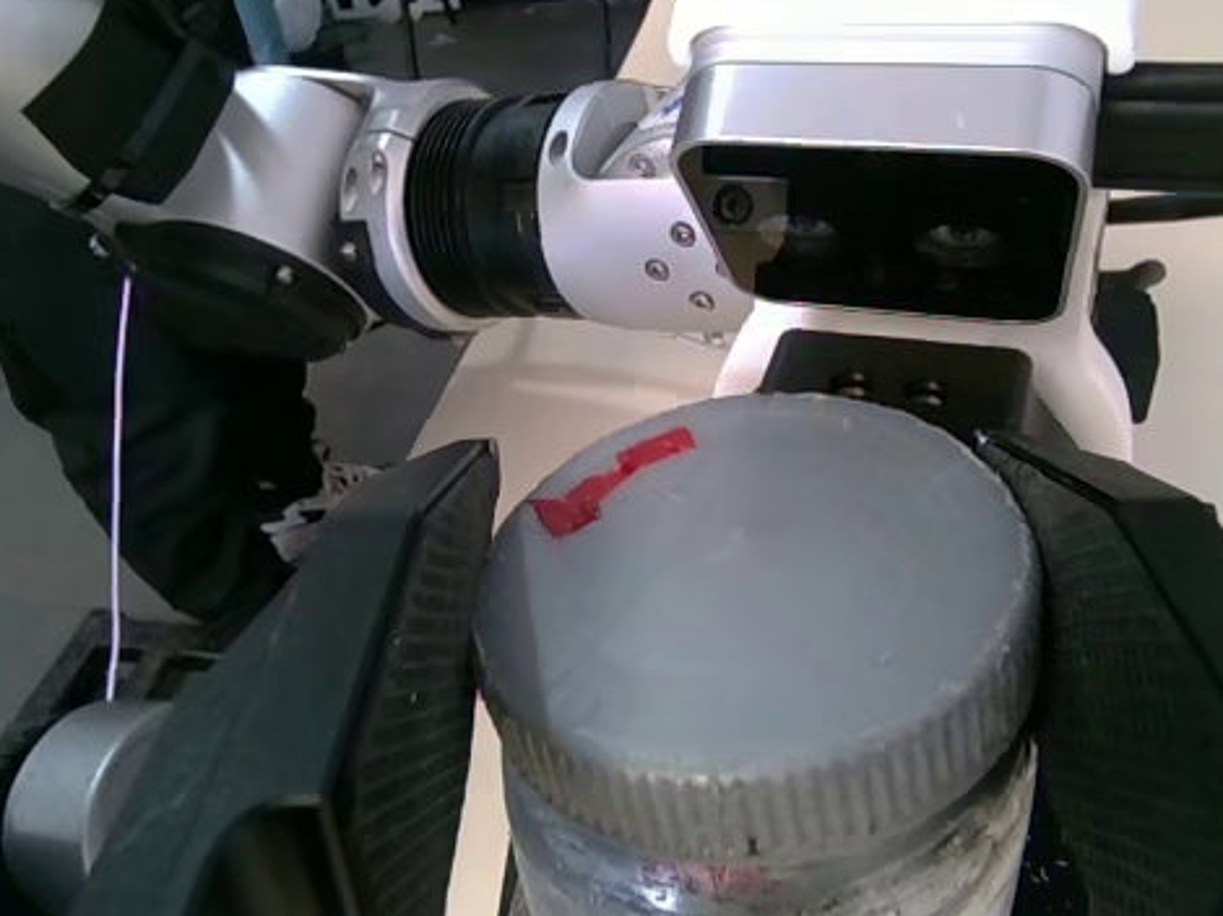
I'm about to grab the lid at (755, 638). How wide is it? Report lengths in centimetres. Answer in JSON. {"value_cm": 4.5}
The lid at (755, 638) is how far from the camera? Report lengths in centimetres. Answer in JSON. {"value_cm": 7.9}
